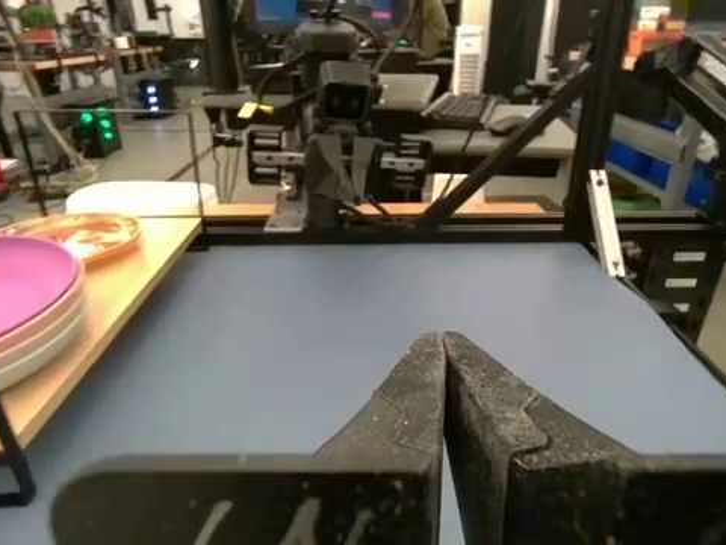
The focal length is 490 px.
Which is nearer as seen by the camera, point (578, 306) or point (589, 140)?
point (578, 306)

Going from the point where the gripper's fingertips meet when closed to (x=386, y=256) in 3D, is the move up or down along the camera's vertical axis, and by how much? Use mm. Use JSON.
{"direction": "up", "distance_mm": 41}

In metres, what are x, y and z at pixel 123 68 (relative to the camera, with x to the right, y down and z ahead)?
(-2.137, -1.823, 4.537)

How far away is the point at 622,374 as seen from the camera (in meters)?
0.414

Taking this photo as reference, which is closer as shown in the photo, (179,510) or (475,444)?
(179,510)

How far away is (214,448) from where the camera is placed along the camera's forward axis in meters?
0.356

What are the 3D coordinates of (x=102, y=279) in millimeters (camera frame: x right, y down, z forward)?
(-257, 7, 501)

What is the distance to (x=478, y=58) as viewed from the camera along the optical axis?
3.043 metres

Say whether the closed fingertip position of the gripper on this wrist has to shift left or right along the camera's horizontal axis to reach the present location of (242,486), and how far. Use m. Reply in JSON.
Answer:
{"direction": "left", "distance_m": 0.027}

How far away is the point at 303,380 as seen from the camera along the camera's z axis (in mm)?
424

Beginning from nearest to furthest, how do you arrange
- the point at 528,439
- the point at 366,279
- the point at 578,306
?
the point at 528,439
the point at 578,306
the point at 366,279

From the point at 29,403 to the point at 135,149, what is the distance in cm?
470.3

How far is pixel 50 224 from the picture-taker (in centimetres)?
60.6

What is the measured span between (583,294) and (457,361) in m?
0.518

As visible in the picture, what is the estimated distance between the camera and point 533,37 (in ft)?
13.552

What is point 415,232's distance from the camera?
689 mm

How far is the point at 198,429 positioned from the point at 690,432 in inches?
14.63

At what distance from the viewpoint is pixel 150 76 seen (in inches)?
176.81

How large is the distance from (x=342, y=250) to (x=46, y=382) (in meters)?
0.386

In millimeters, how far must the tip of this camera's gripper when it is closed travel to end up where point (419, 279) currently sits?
484

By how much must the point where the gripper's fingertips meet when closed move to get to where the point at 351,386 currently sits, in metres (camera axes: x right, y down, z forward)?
(-0.027, 0.076, 0.305)

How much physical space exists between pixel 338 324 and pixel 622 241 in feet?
1.510

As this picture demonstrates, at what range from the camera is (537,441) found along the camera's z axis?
0.060 metres

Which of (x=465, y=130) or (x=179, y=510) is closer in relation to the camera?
(x=179, y=510)

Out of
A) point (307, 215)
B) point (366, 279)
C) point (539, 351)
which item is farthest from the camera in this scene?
point (307, 215)

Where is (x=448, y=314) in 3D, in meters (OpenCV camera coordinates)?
(0.092, 0.044, 0.518)

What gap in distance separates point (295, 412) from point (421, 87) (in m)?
0.857
